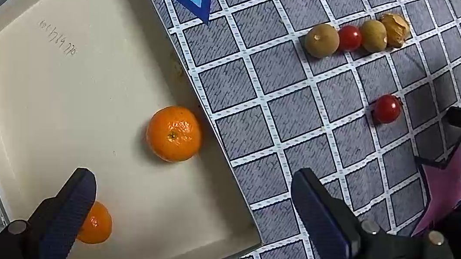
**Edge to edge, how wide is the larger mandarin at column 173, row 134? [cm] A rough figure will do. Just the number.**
4

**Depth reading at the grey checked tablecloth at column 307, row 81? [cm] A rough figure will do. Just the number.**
20

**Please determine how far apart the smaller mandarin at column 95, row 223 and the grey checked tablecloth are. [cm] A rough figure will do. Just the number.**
20

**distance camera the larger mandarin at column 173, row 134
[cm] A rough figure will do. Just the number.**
17

